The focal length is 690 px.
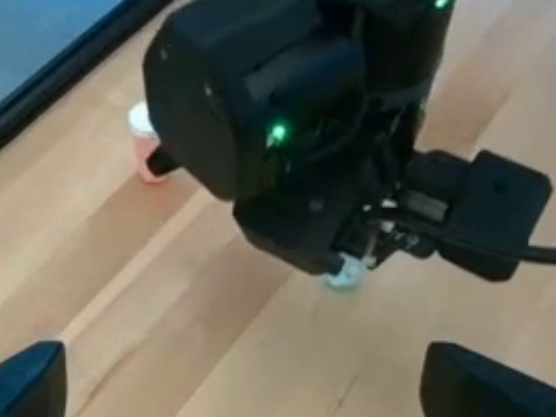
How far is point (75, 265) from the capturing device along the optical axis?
0.459 metres

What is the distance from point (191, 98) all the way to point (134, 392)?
9.01 inches

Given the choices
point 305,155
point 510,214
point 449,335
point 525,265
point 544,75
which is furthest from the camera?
point 544,75

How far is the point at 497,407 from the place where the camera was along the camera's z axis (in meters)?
0.087

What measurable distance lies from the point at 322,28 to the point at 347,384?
242 millimetres

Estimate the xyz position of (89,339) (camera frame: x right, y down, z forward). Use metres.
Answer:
(-0.123, 0.085, 0.428)

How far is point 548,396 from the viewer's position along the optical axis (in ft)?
0.293

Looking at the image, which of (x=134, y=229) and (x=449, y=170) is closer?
(x=449, y=170)

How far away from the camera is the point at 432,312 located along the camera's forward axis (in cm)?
46.1

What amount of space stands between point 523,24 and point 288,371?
1.262ft

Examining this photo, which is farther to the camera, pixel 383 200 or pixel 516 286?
pixel 516 286

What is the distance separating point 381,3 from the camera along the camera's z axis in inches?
10.04

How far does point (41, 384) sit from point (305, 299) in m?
0.377

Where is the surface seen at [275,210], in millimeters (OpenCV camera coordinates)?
(-2, 1, 315)

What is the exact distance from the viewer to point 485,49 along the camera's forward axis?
0.612 metres

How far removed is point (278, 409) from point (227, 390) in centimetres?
3.3

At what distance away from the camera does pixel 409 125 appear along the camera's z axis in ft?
1.097

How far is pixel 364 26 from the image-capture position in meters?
0.274

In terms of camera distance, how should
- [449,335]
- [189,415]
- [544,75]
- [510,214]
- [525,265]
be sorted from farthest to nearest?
[544,75], [525,265], [449,335], [189,415], [510,214]

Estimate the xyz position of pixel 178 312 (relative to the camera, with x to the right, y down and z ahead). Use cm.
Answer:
(-6.7, 6.9, 44.6)

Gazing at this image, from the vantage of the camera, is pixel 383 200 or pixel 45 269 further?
pixel 45 269

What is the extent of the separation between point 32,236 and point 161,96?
0.249 metres

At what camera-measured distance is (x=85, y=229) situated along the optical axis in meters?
0.478
